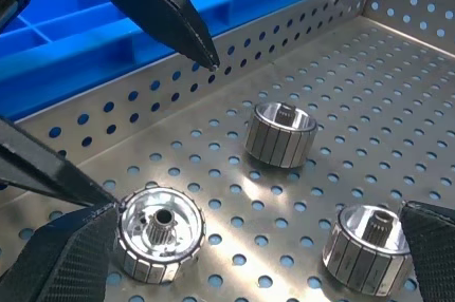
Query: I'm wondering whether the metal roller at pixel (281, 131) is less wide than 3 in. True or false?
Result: true
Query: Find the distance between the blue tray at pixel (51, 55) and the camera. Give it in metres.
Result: I'd estimate 0.200 m.
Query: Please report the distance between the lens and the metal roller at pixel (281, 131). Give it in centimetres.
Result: Estimated at 22.4 cm.
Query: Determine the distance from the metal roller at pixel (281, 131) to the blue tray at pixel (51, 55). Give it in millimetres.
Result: 122 mm
